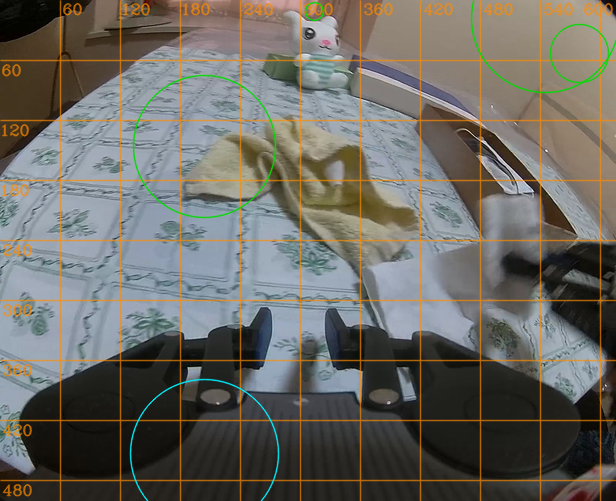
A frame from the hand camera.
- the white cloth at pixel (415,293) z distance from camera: 9 inches.
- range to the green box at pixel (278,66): 20 inches.
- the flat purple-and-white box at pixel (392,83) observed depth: 22 inches.
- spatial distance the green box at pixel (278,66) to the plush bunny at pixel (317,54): 3 inches.
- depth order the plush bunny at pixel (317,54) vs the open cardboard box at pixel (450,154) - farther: The plush bunny.
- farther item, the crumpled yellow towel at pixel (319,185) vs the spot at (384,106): The spot at (384,106).
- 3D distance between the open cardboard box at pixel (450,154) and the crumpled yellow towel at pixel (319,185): 12 inches.
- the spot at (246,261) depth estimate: 8 inches.
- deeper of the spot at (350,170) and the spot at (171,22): The spot at (171,22).
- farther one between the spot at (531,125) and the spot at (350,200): The spot at (531,125).
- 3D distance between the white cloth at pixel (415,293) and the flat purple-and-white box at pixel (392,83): 21 inches.
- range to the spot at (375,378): 3 inches.
